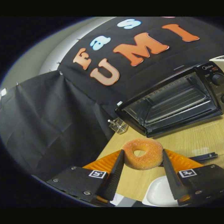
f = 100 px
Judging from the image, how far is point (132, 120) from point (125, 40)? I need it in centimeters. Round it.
63cm
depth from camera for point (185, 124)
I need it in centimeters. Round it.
26cm
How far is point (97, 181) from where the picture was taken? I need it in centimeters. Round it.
6cm
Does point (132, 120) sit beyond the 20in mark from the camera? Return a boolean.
false
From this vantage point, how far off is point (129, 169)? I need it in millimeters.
329mm
